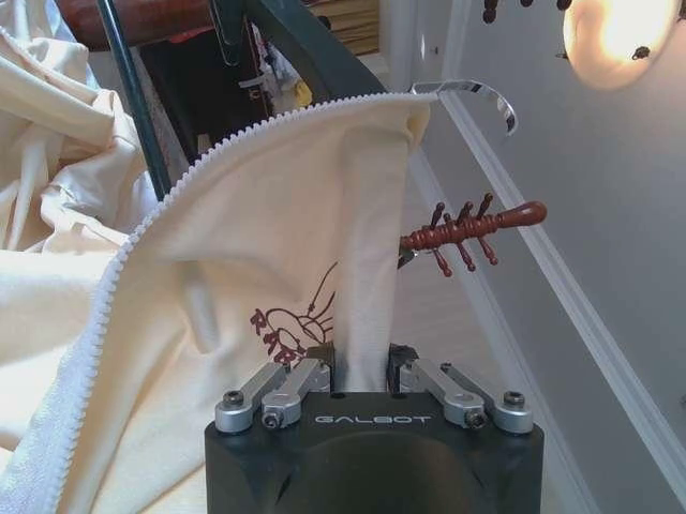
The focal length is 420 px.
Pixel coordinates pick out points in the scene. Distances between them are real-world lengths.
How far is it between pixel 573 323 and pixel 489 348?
104.3 cm

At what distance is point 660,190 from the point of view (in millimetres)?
2052

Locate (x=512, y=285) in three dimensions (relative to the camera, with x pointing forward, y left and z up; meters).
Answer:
(3.513, -1.462, -0.216)

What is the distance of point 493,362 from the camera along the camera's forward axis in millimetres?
3652

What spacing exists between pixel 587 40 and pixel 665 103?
0.560m

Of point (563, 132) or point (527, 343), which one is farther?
point (527, 343)

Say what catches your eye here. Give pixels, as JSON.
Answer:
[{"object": "clothes", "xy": [248, 277]}]

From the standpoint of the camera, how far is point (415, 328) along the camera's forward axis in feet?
12.759

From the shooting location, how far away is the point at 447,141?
4259mm

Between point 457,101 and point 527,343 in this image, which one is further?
point 457,101

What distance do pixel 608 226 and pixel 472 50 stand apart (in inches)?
79.02

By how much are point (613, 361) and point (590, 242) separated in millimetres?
754

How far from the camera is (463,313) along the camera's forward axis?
3.942m

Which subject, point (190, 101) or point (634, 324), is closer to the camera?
point (634, 324)

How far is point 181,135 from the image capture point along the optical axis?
349.0 centimetres

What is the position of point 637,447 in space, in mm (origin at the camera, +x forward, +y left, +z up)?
(2426, -1741, -1095)

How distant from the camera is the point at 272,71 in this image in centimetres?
328.4

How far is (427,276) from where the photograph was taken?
13.762ft
